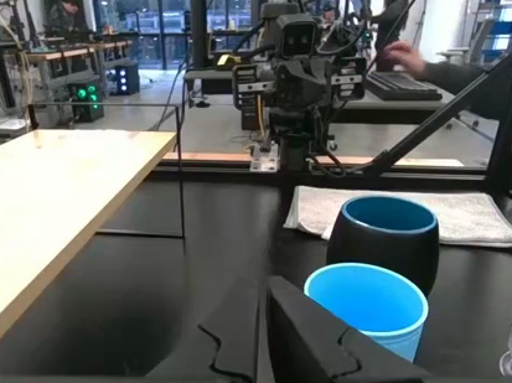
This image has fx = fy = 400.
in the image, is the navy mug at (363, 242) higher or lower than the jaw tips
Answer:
The navy mug at (363, 242) is higher in the image.
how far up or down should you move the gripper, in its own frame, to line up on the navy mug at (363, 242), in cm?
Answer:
It's 8 centimeters down in the gripper's frame.
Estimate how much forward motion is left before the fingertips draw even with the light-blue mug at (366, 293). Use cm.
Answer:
About 20 centimeters.
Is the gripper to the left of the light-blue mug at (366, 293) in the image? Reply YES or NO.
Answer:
YES
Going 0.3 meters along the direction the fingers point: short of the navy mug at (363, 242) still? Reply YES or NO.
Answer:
NO
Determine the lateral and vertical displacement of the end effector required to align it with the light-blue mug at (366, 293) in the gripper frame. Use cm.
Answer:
Go 11 centimeters right and 11 centimeters down.
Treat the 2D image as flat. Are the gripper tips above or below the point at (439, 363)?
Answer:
In the 2D image, the gripper tips are above the point at (439, 363).
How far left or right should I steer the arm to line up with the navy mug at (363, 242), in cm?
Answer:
Just about 11 centimeters right.
